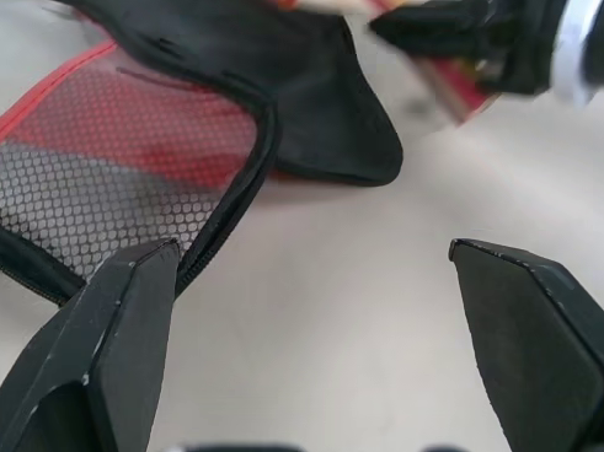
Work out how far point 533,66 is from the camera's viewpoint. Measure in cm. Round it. About 22 centimeters.
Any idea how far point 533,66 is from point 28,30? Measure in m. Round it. About 0.27 meters.
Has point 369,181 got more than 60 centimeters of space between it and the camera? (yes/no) No.
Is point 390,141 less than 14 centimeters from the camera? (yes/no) No.
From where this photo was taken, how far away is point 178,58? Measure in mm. About 255 millimeters.
